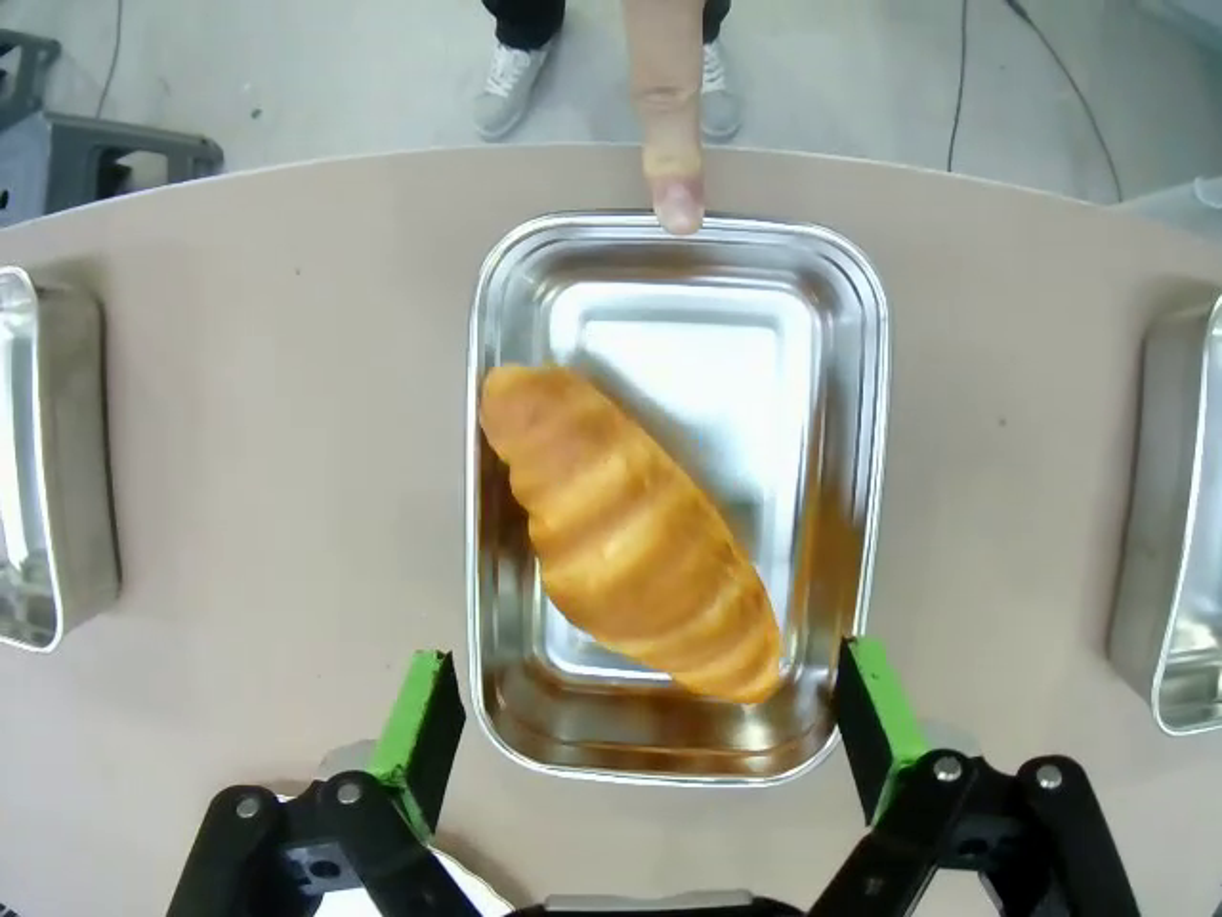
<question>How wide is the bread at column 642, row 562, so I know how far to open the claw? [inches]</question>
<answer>Around 2.2 inches across.</answer>
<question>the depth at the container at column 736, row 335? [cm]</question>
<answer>The container at column 736, row 335 sits about 24.2 centimeters away.</answer>
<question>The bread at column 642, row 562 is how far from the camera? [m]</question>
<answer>0.197 meters or so.</answer>
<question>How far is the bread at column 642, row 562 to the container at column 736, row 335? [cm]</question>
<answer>I'd say 9.5 centimeters.</answer>
